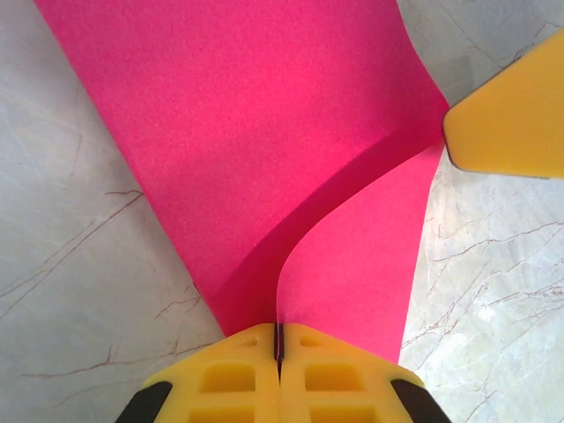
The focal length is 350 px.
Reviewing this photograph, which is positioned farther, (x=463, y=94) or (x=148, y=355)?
(x=463, y=94)

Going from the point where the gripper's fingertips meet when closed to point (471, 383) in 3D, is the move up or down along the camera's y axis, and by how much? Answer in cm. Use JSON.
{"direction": "down", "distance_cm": 2.8}

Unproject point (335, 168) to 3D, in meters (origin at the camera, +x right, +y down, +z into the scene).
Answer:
(0.017, -0.013, 0.100)

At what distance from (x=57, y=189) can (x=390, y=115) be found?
9.2 cm

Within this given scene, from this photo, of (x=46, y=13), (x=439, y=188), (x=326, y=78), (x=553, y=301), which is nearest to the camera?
(x=46, y=13)

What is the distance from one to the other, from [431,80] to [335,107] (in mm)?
40

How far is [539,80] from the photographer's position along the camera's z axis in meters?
0.065

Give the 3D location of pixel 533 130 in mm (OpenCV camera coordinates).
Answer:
(51, -16, 68)

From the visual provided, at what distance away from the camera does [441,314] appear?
0.393ft

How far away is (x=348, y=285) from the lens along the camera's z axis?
102mm

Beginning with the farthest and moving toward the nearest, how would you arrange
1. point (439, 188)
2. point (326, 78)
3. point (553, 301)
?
point (553, 301)
point (439, 188)
point (326, 78)

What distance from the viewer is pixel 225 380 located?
0.072 meters

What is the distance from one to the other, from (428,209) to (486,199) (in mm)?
29

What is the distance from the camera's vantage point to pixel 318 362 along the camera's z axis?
7.0 centimetres

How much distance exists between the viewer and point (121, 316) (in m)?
0.080

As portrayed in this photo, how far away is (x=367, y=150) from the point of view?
104 millimetres

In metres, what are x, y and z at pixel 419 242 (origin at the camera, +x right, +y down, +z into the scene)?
(0.047, 0.010, 0.115)

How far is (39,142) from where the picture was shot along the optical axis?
0.239 ft

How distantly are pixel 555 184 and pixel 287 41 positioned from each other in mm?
130

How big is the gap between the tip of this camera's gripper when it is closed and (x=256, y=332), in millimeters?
13

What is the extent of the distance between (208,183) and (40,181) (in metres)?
0.036

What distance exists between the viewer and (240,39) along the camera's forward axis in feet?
0.287

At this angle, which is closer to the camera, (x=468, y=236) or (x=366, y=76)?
(x=366, y=76)

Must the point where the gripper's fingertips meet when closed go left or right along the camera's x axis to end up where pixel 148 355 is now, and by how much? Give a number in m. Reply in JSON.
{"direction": "left", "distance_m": 0.032}

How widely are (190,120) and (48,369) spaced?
0.210 feet

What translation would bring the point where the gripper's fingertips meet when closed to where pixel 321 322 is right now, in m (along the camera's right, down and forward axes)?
(0.012, -0.004, 0.006)
